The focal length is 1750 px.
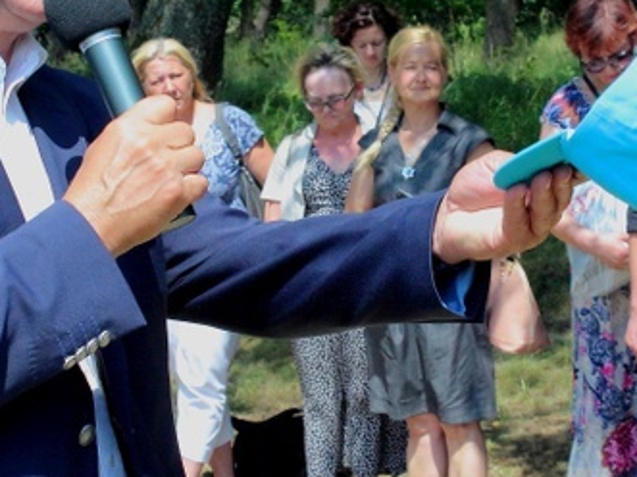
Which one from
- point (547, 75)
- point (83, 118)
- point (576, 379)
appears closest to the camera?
point (83, 118)

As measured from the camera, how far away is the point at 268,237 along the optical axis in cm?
276

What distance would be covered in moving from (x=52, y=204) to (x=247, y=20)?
31.5 m

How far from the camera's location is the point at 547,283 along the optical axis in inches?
485

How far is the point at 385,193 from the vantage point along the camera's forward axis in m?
7.28

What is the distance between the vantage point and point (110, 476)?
8.27ft

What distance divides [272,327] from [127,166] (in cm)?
64

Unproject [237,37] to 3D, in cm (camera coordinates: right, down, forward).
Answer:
(-136, -339, 2954)

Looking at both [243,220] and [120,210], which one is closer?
[120,210]

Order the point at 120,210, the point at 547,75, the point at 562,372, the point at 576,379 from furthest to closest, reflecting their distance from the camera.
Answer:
the point at 547,75 → the point at 562,372 → the point at 576,379 → the point at 120,210

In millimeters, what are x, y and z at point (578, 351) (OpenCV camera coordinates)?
(1068, 463, 7145)

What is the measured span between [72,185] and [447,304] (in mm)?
642

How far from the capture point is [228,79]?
64.6 feet

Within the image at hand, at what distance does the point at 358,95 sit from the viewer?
26.1ft

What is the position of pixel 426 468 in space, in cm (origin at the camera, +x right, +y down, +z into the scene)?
(46, 98, 743)

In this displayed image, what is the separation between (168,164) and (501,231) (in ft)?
1.77

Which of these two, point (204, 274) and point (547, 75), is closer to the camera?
point (204, 274)

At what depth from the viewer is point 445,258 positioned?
103 inches

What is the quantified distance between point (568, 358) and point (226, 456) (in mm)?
3288

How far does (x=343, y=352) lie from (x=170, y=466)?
18.0 ft

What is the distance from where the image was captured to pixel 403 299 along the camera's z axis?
2.64m

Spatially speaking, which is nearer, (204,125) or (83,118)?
(83,118)

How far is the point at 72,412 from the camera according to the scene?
93.7 inches
